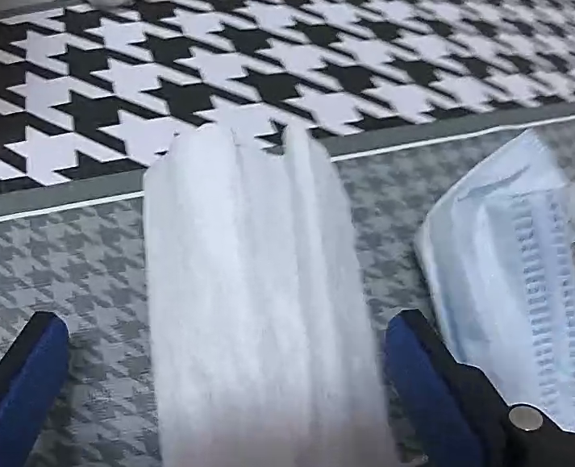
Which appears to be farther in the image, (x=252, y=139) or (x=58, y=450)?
(x=252, y=139)

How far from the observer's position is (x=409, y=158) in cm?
18.2

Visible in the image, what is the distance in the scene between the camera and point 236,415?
0.107 m

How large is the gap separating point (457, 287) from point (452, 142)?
85 mm

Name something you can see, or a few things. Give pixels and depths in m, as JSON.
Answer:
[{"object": "folded white cloth", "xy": [263, 340], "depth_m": 0.114}]

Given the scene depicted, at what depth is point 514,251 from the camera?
0.120m

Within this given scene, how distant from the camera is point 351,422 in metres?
0.114

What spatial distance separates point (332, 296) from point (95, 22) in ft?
0.553

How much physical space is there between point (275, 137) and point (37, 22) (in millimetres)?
131

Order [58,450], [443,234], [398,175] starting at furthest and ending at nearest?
[398,175]
[443,234]
[58,450]

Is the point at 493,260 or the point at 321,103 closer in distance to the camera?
the point at 493,260

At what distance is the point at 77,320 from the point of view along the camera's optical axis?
12.7cm

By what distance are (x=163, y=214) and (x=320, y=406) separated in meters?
0.069

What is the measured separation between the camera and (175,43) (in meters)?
0.199

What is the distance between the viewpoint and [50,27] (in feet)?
0.644

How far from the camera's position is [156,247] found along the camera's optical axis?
0.137m

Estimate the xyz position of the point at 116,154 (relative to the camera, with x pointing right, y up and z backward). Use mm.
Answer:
(-58, 27, -161)

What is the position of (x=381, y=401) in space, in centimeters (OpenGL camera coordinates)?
(2.5, -4.4, -12.4)
